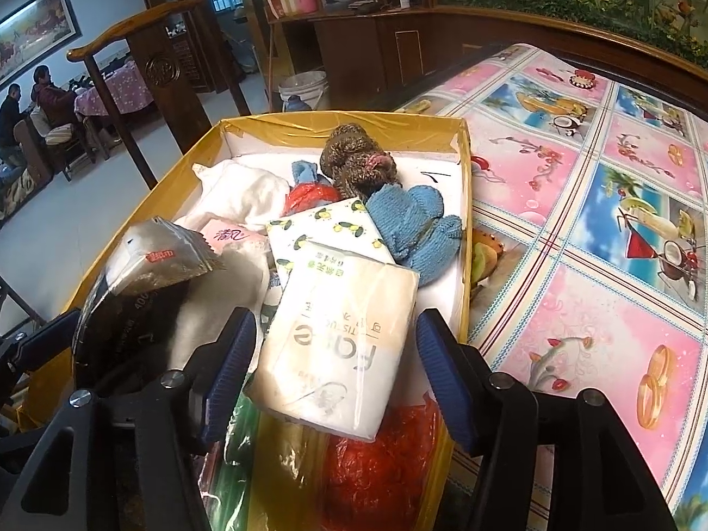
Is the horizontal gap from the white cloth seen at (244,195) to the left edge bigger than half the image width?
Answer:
no
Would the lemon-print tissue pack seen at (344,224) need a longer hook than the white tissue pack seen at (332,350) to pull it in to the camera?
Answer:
yes
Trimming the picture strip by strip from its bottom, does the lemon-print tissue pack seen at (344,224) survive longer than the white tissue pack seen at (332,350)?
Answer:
yes
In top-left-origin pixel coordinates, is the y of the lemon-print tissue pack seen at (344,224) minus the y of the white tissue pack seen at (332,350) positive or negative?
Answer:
negative
